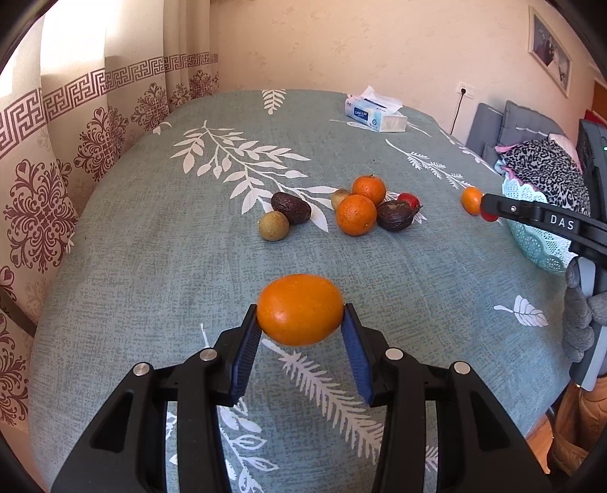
**Question:** After turning this image a quarter turn counterclockwise, is the small orange fruit seen at <371, 187> below or above the round tan-green fruit seen at <275, 223>?
(A) above
(B) below
**Answer:** A

**Question:** Going to the round tan-green fruit seen at <275, 223> after the small orange fruit seen at <371, 187>, would the gripper head left or right?
(A) left
(B) right
**Answer:** A

